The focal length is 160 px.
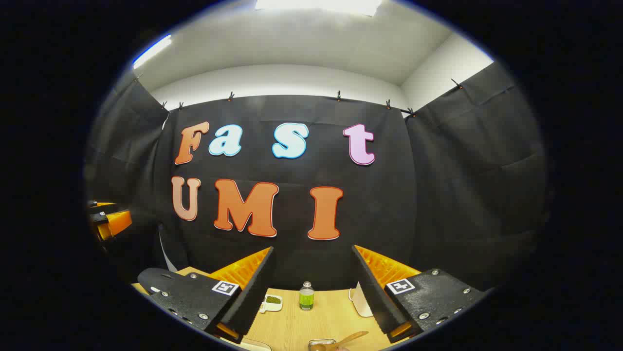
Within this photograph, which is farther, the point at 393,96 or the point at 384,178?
the point at 393,96

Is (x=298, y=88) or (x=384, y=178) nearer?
(x=384, y=178)

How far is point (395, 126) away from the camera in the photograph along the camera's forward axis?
0.944 metres

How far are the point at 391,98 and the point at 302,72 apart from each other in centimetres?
126.3

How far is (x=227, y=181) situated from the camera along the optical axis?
742mm

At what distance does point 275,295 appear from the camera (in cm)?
55.5

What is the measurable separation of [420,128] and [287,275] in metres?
1.385

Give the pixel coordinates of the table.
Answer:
[292, 326]

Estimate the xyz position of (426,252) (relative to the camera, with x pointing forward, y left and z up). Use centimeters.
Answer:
(61.4, -64.1, -46.8)

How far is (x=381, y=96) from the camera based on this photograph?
1.694 metres

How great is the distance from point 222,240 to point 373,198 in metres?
0.858

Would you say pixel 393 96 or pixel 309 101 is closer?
pixel 309 101

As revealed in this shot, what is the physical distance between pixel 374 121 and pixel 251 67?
1710 mm

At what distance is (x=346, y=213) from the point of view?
2.493 ft

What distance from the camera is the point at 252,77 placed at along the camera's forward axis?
4.467ft

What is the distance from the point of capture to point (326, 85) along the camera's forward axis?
155.6cm

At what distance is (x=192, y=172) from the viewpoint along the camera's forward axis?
2.394 feet

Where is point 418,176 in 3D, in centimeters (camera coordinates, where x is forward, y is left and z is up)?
(86.9, -69.9, 2.0)
